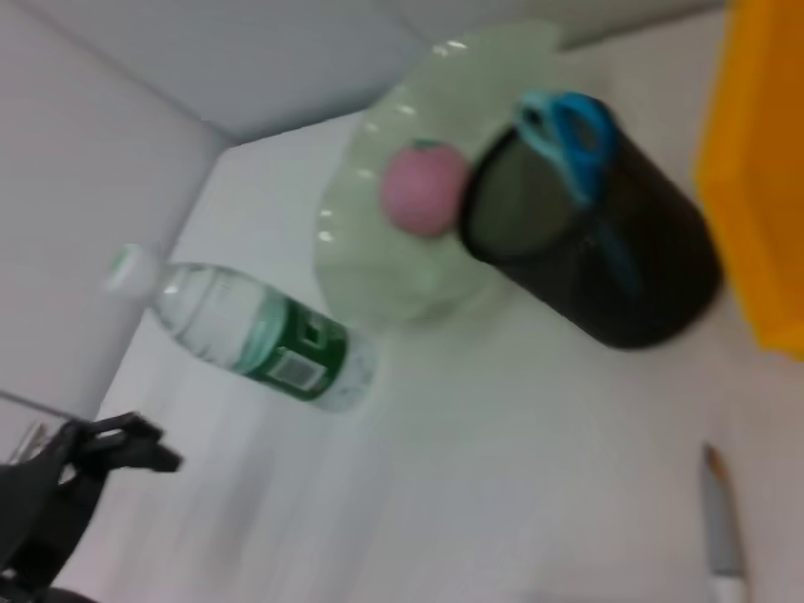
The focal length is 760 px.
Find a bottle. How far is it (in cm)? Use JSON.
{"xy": [233, 320], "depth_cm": 45.5}
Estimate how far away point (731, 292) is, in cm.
35.2
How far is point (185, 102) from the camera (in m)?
0.880
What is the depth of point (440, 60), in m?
0.536
